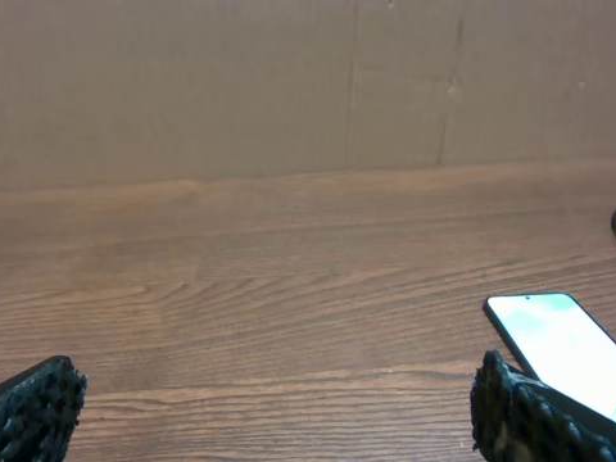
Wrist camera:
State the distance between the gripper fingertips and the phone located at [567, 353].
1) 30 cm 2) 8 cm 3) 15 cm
1
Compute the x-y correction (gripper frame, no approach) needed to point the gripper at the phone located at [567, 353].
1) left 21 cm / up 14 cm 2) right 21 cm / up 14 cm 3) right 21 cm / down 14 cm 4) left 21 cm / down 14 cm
3
